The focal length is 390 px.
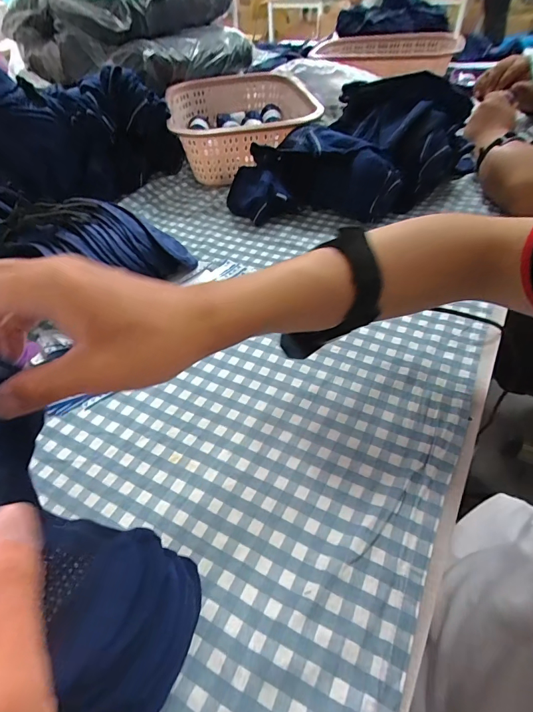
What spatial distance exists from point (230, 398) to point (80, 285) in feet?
0.706

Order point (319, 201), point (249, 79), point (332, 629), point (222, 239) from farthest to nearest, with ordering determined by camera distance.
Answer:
1. point (249, 79)
2. point (319, 201)
3. point (222, 239)
4. point (332, 629)

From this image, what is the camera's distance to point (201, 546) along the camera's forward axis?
0.943ft

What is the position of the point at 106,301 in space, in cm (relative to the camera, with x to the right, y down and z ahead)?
(-8.1, -2.7, 19.5)

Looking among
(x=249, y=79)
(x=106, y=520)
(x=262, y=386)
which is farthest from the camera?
(x=249, y=79)

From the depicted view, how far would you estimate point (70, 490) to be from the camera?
1.063ft

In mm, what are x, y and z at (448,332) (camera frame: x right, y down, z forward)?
(203, -26, 429)

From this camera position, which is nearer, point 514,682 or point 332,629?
point 332,629

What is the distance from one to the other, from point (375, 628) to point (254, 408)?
7.64 inches

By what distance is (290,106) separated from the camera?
774 millimetres

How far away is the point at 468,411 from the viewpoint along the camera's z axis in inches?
13.95

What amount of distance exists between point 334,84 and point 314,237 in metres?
0.484

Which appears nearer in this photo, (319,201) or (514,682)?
(514,682)

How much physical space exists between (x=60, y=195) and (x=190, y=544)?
60.8cm

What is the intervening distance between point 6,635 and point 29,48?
1179mm

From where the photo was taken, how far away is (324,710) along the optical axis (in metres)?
0.221

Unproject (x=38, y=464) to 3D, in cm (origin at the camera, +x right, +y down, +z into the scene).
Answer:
(-20.1, 9.5, 34.1)

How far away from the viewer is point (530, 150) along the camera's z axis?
58.3 cm

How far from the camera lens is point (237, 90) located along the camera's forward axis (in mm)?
867

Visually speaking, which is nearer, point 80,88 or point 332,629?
point 332,629

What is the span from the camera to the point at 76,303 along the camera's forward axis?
0.611 ft

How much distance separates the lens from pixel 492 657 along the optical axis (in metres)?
0.349

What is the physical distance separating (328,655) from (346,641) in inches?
0.55
